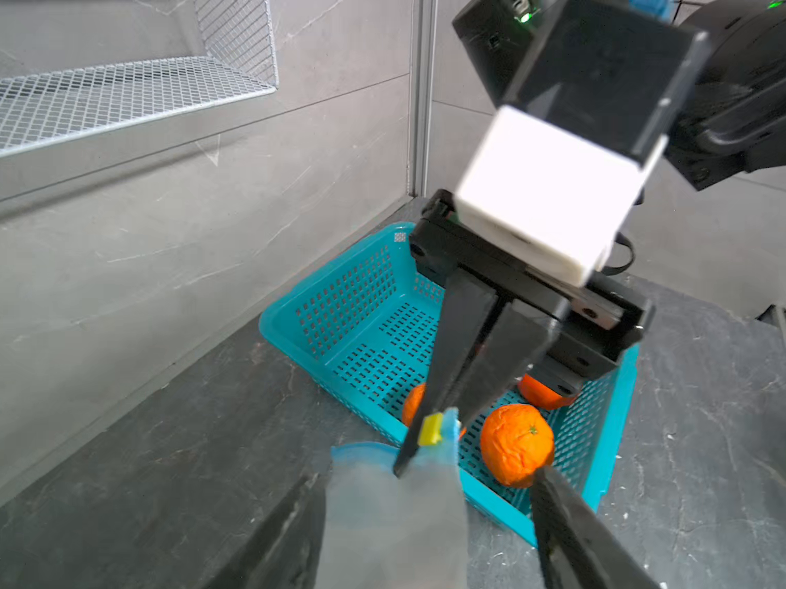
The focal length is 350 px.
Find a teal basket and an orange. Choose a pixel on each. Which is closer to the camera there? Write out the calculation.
Teal basket: at (352, 324), depth ≈ 48.3 cm
Orange: at (518, 436), depth ≈ 32.8 cm
Comparison: 32.8 < 48.3
Answer: orange
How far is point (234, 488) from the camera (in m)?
0.35
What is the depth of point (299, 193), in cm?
55.2
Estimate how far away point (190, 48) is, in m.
0.35
